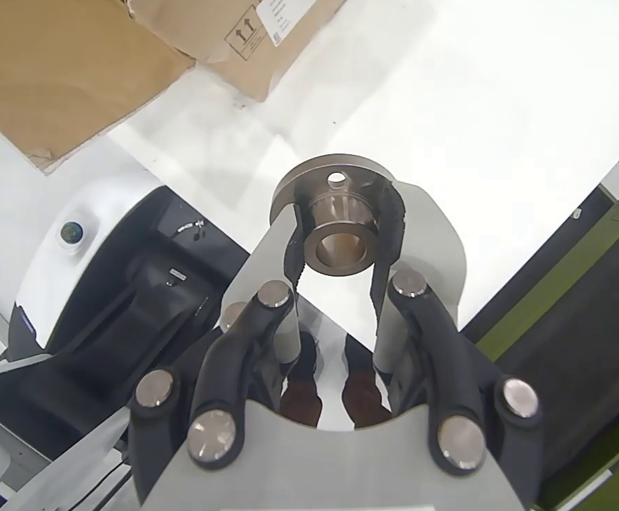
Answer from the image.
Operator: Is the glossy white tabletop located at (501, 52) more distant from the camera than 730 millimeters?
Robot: No
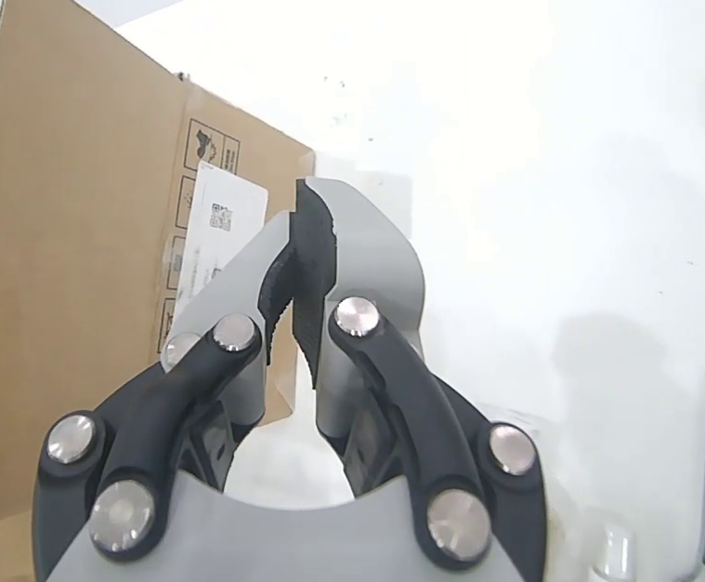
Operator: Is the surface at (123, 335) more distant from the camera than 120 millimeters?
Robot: Yes
